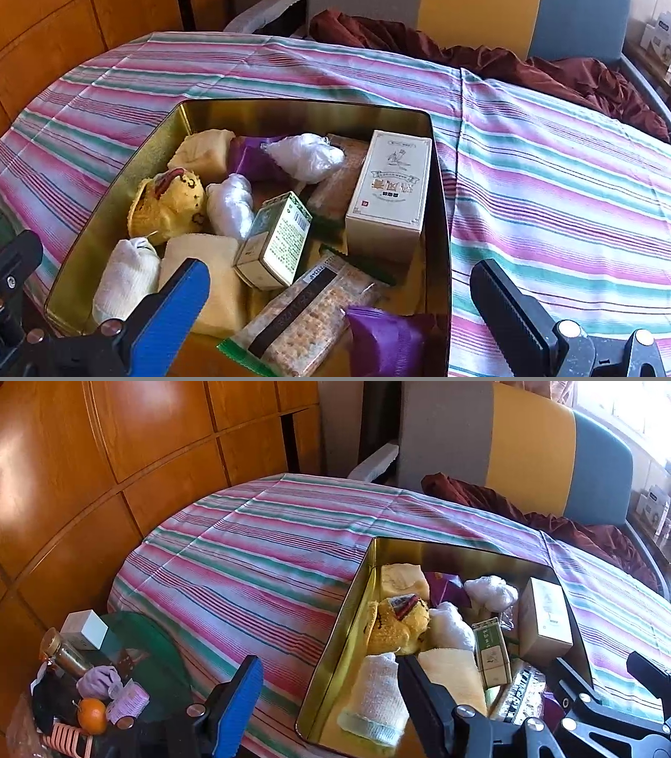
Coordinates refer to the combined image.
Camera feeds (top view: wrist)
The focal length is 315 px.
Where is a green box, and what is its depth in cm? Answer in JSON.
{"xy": [276, 245], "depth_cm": 19.4}
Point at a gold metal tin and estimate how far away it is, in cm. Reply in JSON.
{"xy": [437, 220], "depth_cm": 21.3}
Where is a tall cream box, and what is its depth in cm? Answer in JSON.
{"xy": [389, 192], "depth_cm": 21.7}
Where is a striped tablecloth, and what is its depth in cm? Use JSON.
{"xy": [570, 194], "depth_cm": 28.3}
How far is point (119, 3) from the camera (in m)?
0.689
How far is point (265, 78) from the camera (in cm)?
43.7
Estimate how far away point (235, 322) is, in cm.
16.7
